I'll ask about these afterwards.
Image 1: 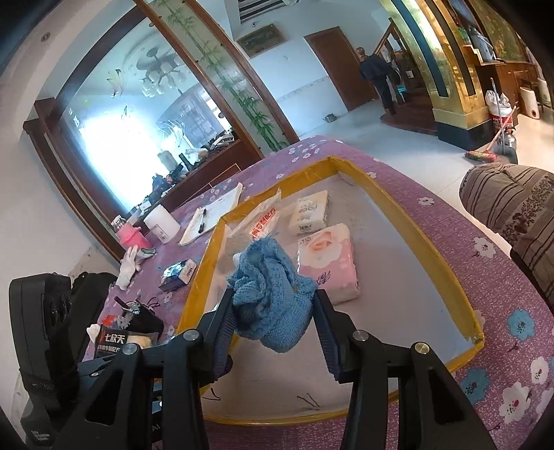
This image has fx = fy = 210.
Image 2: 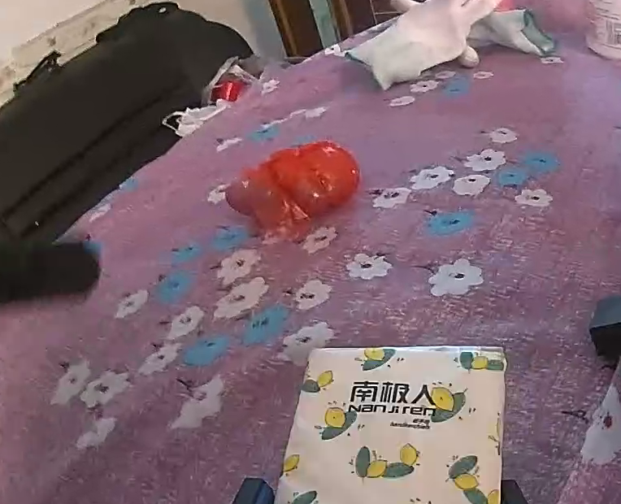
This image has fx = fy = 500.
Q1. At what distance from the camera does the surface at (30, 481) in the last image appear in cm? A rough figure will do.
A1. The camera is 18 cm from the surface at (30, 481) in the last image.

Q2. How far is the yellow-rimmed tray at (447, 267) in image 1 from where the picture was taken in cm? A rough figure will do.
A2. Roughly 10 cm from the viewpoint.

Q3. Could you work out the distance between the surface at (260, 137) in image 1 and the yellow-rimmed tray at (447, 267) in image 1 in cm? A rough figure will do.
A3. Best guess: 139 cm.

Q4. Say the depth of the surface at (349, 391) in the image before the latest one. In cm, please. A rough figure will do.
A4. Close to 11 cm.

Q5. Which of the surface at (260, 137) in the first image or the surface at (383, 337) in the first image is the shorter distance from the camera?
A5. The surface at (383, 337) in the first image is closer to the camera.

